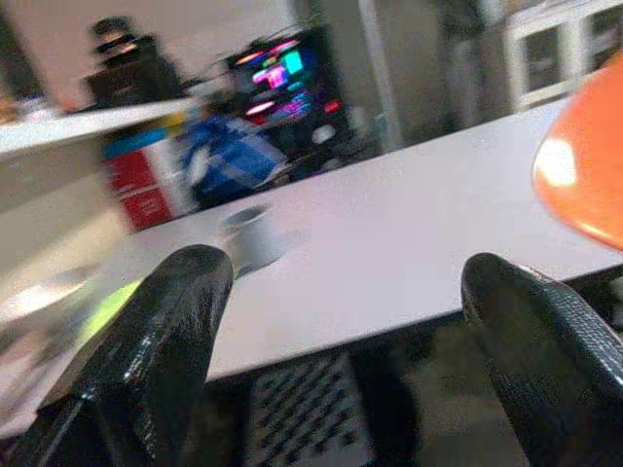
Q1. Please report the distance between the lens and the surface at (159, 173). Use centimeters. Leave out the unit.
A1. 108.5

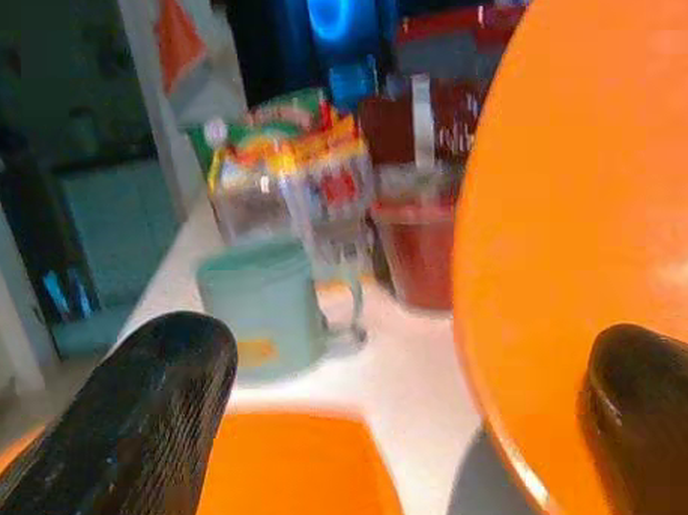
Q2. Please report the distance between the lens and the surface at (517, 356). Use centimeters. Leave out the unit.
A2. 10.8

